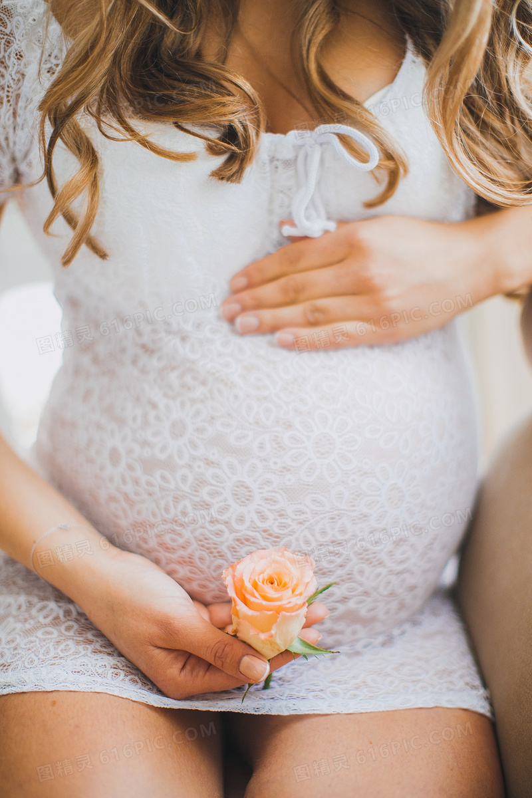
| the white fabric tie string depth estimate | 48.9 centimetres |
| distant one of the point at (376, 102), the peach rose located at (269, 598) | the point at (376, 102) |
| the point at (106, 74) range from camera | 47.6 centimetres |
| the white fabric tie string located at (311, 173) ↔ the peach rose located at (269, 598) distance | 29.6 centimetres |
